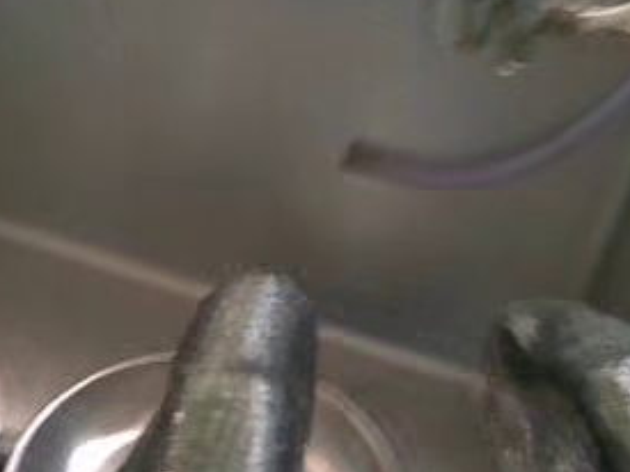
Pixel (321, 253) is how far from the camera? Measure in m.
0.536

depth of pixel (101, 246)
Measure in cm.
59.2

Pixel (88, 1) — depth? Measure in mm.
507

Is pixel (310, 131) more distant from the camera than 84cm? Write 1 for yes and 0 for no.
0

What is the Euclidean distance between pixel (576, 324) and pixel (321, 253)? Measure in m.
0.452

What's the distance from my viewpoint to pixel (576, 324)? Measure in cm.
8.4

